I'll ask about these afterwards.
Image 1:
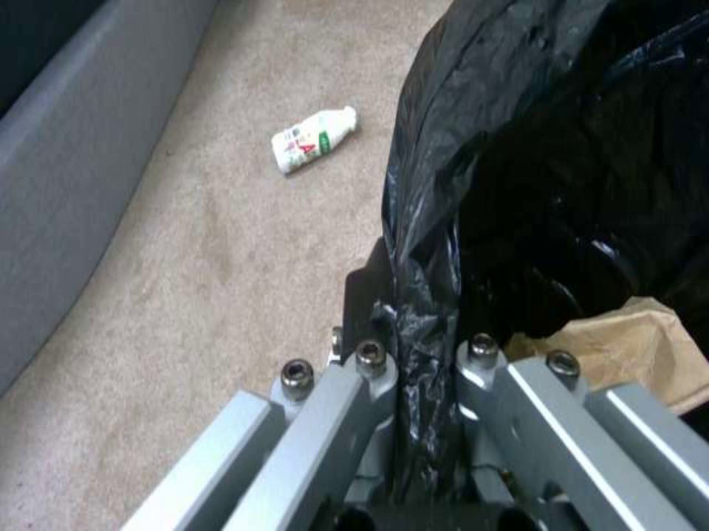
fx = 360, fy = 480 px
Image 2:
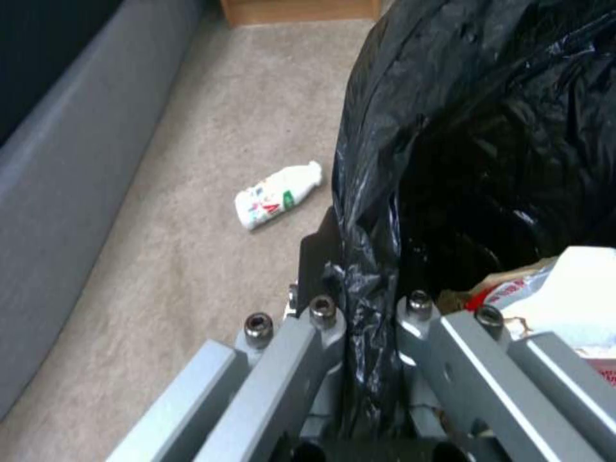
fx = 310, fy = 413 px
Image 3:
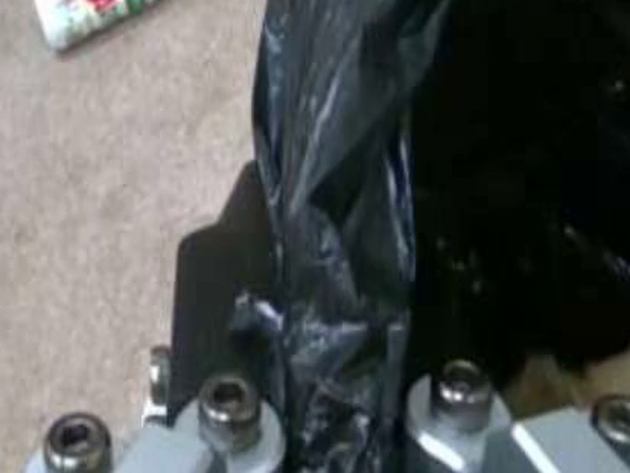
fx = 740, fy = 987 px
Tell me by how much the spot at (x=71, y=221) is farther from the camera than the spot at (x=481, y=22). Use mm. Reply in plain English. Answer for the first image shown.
About 421 mm further away.
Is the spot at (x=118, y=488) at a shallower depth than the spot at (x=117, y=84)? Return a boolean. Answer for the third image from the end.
True
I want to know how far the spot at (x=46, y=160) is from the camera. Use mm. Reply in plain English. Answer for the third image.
That's 575 mm.
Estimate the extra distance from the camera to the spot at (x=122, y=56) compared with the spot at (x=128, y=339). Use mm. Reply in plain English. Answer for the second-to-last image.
It's 90 mm deeper.
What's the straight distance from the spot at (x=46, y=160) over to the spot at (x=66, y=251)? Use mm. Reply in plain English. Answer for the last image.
Estimated: 72 mm.
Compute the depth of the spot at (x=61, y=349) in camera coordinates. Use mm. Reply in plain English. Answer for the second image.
Around 506 mm.
